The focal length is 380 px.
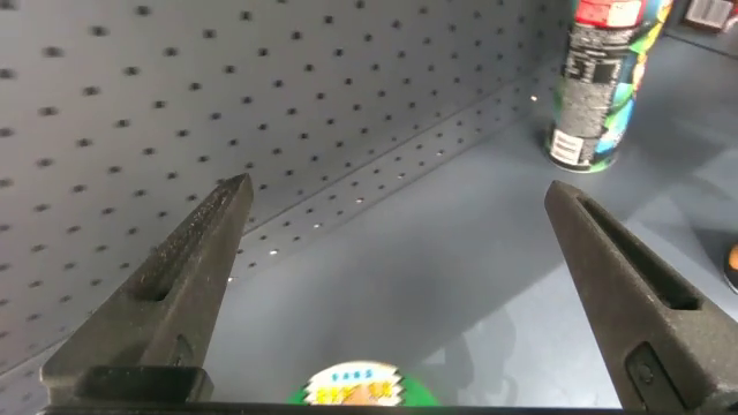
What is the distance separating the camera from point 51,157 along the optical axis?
0.227 m

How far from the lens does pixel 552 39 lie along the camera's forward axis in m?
0.371

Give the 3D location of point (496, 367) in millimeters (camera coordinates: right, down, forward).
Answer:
(92, 111, 271)

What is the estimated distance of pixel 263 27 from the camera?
236 millimetres

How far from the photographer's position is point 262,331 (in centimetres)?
33.1

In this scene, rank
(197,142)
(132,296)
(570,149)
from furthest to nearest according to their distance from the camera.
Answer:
(570,149), (197,142), (132,296)

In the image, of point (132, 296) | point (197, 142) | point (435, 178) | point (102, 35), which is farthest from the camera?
point (435, 178)

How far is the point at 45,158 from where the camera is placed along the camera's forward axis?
0.226 meters

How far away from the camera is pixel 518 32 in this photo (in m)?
0.344

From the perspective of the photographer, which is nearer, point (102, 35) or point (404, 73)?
point (102, 35)

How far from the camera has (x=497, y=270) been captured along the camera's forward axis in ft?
1.043

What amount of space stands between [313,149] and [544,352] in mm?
237

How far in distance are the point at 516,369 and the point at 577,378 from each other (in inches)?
1.55

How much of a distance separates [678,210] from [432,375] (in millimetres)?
250

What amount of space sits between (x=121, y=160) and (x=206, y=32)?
102mm

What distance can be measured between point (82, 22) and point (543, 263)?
1.141 ft

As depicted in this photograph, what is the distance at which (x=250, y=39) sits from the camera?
0.237m

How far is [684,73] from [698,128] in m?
0.093

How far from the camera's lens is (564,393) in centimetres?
25.1

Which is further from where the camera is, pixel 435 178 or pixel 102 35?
pixel 435 178

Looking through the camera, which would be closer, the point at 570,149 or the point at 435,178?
the point at 570,149

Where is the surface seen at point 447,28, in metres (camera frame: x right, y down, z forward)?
(0.064, -0.150, 0.304)

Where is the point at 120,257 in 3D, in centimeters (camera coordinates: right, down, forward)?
(-19.4, 3.5, 29.2)
